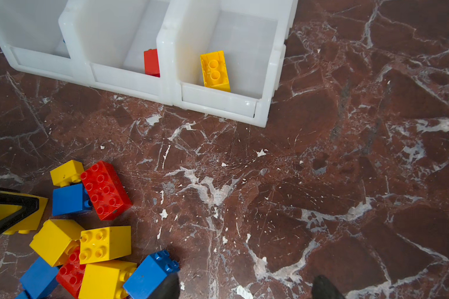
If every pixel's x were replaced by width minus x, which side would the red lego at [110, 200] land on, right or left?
Right
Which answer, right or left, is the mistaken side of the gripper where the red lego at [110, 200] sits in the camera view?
Right
